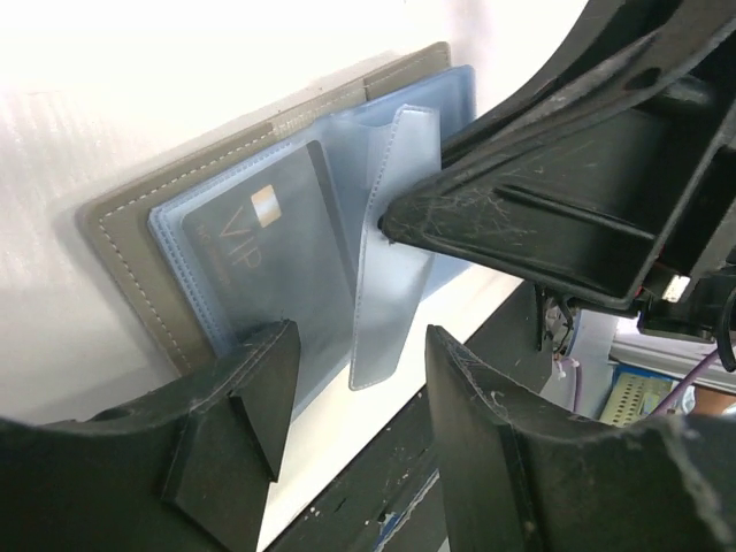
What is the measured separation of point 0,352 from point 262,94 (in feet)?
0.322

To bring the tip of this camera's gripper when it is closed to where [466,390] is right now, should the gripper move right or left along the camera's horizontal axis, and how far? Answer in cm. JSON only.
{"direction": "right", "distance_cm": 2.3}

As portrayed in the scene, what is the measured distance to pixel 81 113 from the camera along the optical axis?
0.340 ft

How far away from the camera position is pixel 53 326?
0.349ft

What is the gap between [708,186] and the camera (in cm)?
13.5

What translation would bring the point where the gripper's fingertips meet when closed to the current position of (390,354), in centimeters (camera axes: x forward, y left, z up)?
(2.1, -1.1, -1.2)

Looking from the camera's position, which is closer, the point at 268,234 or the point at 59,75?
the point at 59,75

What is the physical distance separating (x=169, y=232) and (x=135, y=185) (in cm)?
1.4

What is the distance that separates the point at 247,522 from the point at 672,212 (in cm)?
13.7

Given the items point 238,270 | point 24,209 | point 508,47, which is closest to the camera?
point 24,209

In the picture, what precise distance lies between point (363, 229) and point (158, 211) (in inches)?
2.29

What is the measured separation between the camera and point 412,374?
246 mm

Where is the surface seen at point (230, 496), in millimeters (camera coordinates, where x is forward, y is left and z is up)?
(83, 27, -40)

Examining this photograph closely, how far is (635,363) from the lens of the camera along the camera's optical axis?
2.376ft

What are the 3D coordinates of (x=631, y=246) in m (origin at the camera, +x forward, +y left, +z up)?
(0.136, -0.079, 0.010)

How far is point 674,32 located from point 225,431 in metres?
0.151

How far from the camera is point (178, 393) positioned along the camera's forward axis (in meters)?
0.085

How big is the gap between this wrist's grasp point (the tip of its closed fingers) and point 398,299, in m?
0.018

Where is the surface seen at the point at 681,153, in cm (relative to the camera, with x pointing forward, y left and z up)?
(12.7, -8.8, 3.6)

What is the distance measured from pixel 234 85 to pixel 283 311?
0.073 meters

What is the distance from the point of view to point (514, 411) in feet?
0.250

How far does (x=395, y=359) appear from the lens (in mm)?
174

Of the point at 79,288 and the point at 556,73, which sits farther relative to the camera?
the point at 556,73

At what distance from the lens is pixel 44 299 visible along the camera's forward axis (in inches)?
4.09

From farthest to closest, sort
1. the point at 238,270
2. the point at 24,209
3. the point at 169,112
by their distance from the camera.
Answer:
the point at 238,270, the point at 169,112, the point at 24,209

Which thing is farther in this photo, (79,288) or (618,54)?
(618,54)

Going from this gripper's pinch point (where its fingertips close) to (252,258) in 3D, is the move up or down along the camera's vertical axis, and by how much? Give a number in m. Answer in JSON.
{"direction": "up", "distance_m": 0.023}
